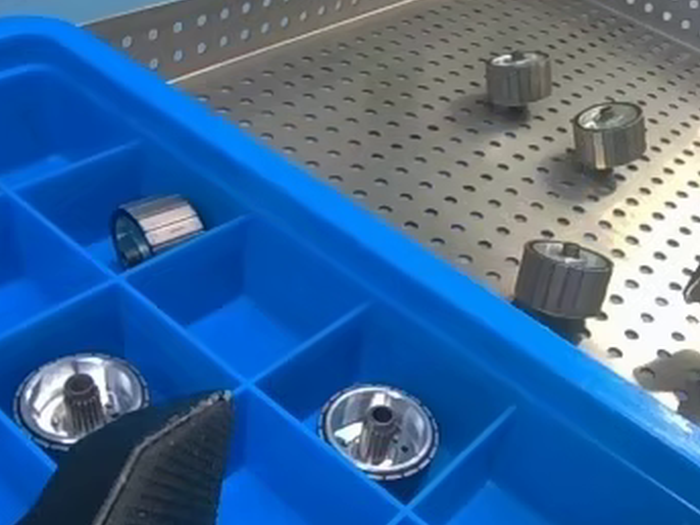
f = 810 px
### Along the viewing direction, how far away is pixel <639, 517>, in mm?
Roughly 207 mm.

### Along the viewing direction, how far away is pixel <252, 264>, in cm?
Roughly 28.2 cm.

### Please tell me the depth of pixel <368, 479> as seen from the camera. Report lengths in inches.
Roughly 7.8 in.

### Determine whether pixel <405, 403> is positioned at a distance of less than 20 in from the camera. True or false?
True.

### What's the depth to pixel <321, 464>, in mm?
Roughly 208 mm.

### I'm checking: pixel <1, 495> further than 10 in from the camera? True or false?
False.

